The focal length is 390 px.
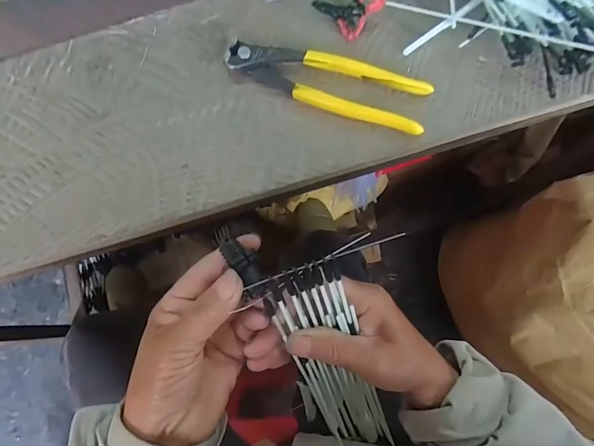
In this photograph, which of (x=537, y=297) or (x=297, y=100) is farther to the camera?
(x=537, y=297)

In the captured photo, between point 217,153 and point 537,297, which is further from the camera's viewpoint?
point 537,297

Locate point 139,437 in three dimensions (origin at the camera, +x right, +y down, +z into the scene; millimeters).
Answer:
(-89, 121, 220)

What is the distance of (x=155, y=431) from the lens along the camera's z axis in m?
0.219

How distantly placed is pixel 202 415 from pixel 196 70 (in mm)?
260

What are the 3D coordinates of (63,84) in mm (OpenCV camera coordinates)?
(-190, -113, 317)

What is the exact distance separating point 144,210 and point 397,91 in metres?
0.222

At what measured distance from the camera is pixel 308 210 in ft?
3.094

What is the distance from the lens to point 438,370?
0.867 ft

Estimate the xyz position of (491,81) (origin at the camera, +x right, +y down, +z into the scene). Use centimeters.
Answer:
(16.4, -11.9, 32.9)

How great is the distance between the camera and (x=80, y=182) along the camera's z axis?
29.2 cm

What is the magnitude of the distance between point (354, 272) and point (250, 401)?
36.6cm

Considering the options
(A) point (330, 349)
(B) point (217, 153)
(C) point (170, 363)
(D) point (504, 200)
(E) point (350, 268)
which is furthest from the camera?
(D) point (504, 200)

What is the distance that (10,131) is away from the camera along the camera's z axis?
0.304 m

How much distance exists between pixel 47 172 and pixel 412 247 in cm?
94.1

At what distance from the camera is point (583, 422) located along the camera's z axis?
2.376 ft

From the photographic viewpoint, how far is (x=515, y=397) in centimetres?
27.5

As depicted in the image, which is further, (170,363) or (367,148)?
(367,148)

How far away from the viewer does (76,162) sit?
29.8 cm

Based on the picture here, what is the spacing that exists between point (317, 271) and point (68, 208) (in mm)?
198

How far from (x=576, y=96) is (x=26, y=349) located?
1275mm

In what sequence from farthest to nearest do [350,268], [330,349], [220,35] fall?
[350,268]
[220,35]
[330,349]

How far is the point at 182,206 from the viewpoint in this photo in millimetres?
290
